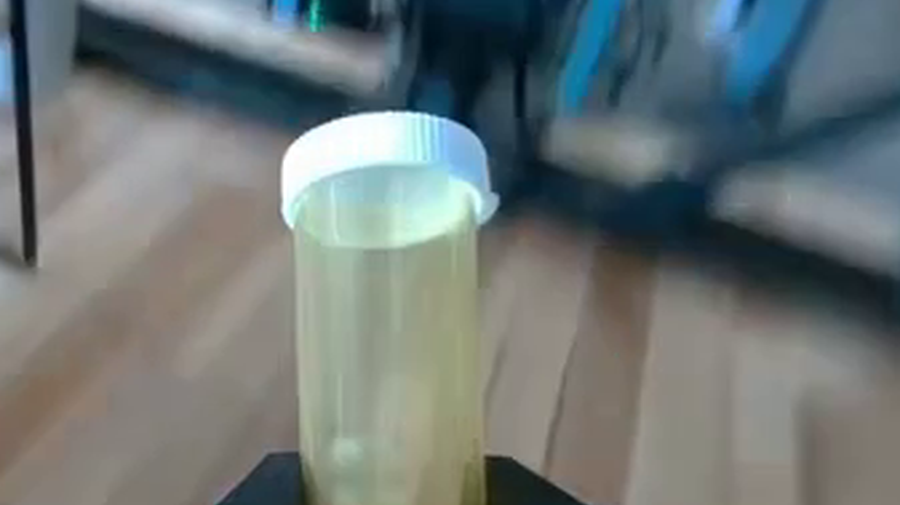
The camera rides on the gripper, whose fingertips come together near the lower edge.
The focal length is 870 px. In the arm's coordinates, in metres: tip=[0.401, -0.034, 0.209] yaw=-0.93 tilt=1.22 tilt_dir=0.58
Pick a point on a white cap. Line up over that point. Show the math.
White cap: at (377, 140)
Going straight down, the gripper lands at: (406, 500)
Error right in the image ≈ -0.010 m
Error up in the image ≈ 0.022 m
Image right, in the arm's axes = (cos(yaw), sin(yaw)) = (cos(-0.93), sin(-0.93)) = (0.598, -0.802)
Image up, in the arm's axes = (-sin(yaw), cos(yaw)) = (0.802, 0.598)
Move = error right × image right + error up × image up = -0.010 × (0.598, -0.802) + 0.022 × (0.802, 0.598) = (0.012, 0.021) m
New position = tip + move = (0.401, -0.034) + (0.012, 0.021) = (0.413, -0.013) m
Length of the move = √(0.012² + 0.021²) = 0.024 m
Already lined up (within 0.02 m)? 0.024 ≥ 0.02, so no
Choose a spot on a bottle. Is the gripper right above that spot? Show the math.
Bottle: at (388, 193)
Going straight down, the gripper lands at: (406, 500)
Error right in the image ≈ -0.008 m
Error up in the image ≈ 0.017 m
Image right, in the arm's axes = (cos(yaw), sin(yaw)) = (cos(-0.93), sin(-0.93)) = (0.598, -0.802)
Image up, in the arm's axes = (-sin(yaw), cos(yaw)) = (0.802, 0.598)
Move = error right × image right + error up × image up = -0.008 × (0.598, -0.802) + 0.017 × (0.802, 0.598) = (0.009, 0.017) m
New position = tip + move = (0.401, -0.034) + (0.009, 0.017) = (0.410, -0.017) m
Length of the move = √(0.009² + 0.017²) = 0.019 m
Lined up (within 0.02 m)? 0.019 < 0.02, so yes
